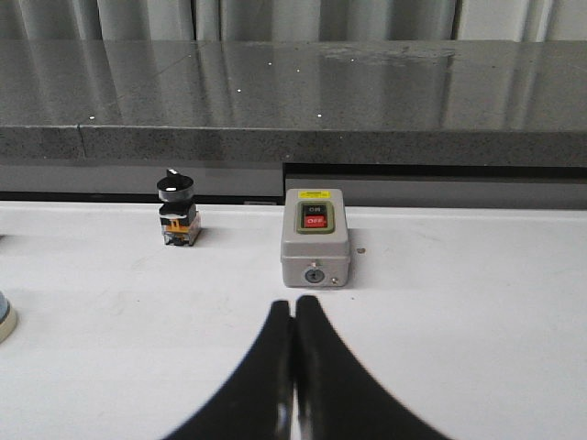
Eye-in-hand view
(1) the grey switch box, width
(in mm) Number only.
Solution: 55
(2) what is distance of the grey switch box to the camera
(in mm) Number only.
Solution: 380
